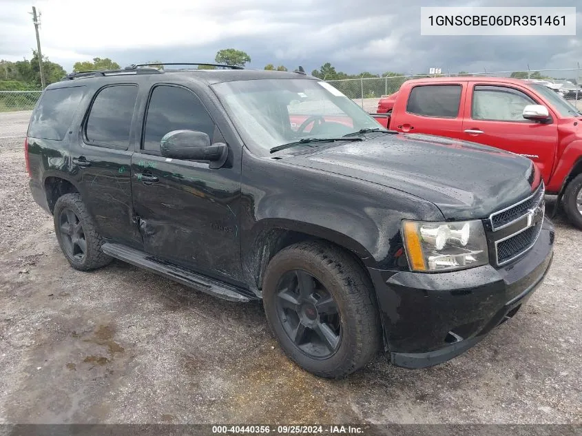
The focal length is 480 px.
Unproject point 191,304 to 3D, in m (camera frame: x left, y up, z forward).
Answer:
(0.84, -0.74, 4.05)

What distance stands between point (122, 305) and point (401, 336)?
8.40 ft

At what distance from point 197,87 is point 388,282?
2.01 metres

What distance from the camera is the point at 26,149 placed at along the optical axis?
5.14m

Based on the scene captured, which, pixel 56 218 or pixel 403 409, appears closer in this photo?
pixel 403 409

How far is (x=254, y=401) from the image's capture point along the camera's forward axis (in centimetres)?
279

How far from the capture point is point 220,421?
2.64m

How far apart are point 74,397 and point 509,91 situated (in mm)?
5869

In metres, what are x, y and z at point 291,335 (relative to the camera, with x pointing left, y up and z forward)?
(0.00, -0.76, 3.09)

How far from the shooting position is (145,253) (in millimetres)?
4059

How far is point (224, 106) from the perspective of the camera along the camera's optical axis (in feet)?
10.9

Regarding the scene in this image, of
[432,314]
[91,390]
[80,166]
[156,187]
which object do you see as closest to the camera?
[432,314]

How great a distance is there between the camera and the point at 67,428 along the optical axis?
8.59 feet

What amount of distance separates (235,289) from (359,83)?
2101 cm

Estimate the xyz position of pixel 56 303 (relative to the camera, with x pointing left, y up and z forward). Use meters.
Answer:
(2.04, -0.74, 4.16)

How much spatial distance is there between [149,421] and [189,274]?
3.92 feet

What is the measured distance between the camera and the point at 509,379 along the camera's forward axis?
291cm

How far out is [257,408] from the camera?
2.73 meters

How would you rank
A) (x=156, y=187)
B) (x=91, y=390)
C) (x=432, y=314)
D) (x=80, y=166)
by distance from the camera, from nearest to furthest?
(x=432, y=314) → (x=91, y=390) → (x=156, y=187) → (x=80, y=166)

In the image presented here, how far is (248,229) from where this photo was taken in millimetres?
3070

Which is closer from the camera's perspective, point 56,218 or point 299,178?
point 299,178

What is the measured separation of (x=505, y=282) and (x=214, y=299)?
97.3 inches

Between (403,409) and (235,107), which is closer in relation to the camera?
(403,409)
